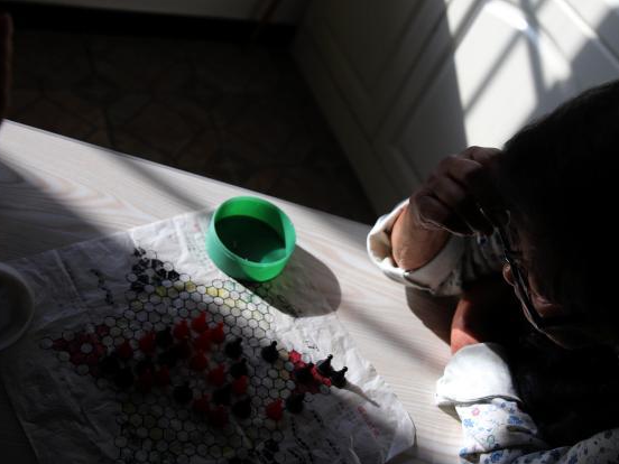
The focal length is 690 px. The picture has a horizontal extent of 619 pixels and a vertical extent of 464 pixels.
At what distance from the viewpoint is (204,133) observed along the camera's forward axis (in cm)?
246

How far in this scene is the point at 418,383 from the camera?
1028 mm

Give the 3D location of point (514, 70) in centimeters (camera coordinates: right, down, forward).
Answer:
(56, -45, 186)

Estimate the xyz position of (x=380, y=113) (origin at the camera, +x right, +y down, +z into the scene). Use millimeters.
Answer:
(251, -415, 2404)

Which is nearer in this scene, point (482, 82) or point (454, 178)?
point (454, 178)

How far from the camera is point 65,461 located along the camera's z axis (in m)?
0.76

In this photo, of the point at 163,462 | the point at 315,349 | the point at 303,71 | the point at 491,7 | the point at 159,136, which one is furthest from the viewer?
the point at 303,71

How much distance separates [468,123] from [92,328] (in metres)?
1.45

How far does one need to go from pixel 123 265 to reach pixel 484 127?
133 centimetres

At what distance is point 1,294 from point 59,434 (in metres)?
0.20

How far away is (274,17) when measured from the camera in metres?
2.79

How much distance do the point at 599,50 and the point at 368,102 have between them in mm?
977

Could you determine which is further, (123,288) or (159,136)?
(159,136)

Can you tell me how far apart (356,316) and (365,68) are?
1.58 m

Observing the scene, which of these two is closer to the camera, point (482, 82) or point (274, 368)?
point (274, 368)

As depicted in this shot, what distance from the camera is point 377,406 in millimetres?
956

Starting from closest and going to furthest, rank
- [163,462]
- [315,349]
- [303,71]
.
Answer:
[163,462] < [315,349] < [303,71]

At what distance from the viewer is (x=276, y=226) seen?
1.09 m

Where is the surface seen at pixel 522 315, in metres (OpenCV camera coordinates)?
(0.36, 0.14, 1.16)

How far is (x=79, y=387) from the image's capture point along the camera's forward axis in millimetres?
825

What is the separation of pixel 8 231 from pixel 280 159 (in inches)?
64.0

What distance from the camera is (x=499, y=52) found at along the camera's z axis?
1.89 meters

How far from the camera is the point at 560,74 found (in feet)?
5.66
